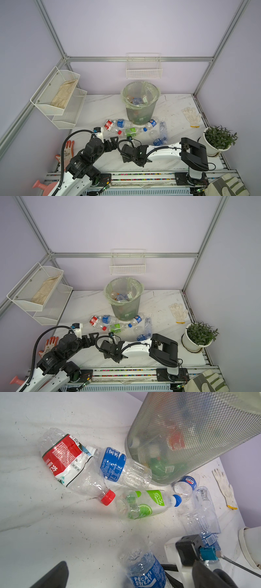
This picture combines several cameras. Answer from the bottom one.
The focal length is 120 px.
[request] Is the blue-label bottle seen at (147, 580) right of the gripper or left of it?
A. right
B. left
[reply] A. right
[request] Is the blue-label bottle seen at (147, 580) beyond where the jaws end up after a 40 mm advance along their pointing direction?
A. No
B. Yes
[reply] B. Yes
